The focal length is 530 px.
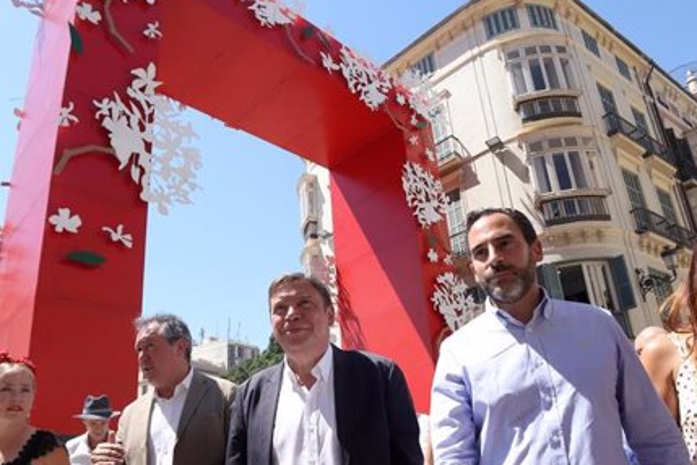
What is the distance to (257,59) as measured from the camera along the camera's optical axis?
25.5 feet

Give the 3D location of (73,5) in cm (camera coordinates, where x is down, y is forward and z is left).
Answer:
(-234, 558, 286)

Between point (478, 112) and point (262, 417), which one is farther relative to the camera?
point (478, 112)

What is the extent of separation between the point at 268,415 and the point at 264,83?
6792 mm

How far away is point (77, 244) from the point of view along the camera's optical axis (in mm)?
4660

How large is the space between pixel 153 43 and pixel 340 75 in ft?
10.6

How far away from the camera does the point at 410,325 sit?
28.4ft

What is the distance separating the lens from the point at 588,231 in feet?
49.2

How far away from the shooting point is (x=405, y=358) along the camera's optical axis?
8.50m

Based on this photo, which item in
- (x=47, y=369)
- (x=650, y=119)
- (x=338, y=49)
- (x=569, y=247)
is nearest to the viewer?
(x=47, y=369)

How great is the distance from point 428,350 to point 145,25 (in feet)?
19.5

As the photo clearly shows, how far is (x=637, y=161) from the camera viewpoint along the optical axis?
17930mm

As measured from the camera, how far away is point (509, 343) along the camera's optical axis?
1.80 meters

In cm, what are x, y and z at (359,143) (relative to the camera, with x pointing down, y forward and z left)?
(-162, 1004, -20)

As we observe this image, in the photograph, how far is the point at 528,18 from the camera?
18015mm

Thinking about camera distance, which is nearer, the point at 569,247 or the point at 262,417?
the point at 262,417

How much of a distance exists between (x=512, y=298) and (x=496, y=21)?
1829 cm

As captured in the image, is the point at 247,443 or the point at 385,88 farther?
the point at 385,88

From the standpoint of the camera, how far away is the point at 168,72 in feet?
24.8

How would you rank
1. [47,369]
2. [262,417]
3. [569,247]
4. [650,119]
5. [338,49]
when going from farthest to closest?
[650,119], [569,247], [338,49], [47,369], [262,417]

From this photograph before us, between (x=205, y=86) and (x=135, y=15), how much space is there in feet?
6.50

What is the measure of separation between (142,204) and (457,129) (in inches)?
555

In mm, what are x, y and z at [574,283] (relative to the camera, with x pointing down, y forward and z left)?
(1451, 14818, -6222)
